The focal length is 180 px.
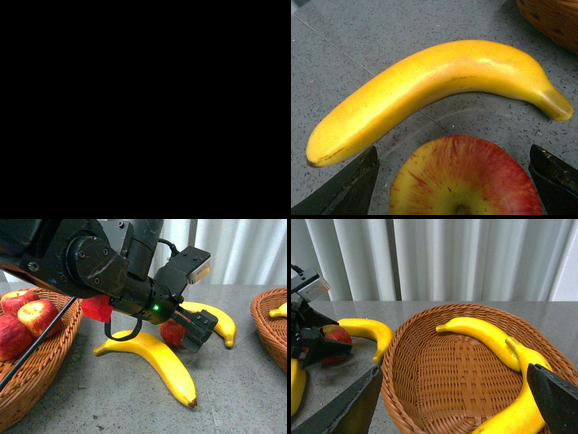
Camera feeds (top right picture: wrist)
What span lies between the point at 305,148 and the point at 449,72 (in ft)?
0.469

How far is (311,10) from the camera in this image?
10.08 inches

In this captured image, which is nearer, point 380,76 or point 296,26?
point 380,76

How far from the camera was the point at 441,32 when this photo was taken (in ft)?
0.661

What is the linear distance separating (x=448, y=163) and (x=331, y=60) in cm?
19.4

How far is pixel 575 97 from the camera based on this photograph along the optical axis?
150 mm

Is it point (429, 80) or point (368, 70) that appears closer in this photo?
point (429, 80)

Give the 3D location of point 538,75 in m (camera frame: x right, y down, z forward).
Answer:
(0.075, -0.023, 0.130)

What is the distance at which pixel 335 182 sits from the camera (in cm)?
6.6

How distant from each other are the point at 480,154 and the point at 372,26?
21.0cm

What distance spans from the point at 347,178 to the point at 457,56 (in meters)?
0.102

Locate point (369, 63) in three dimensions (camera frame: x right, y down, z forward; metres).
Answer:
(-0.069, -0.047, 0.195)

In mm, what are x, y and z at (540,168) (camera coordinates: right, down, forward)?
(51, 30, 87)

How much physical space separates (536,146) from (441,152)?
0.051 m

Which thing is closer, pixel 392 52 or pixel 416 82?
pixel 416 82

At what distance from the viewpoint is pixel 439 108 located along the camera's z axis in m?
0.160

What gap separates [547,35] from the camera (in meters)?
0.175

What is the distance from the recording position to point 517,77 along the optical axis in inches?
5.13

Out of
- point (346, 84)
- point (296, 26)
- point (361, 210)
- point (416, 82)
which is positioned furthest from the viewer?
point (296, 26)

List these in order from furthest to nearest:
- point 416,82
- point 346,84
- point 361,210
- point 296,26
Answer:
point 296,26, point 346,84, point 416,82, point 361,210

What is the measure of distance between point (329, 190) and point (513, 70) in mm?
127

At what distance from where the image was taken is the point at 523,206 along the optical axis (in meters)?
0.067

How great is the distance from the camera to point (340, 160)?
0.130 m
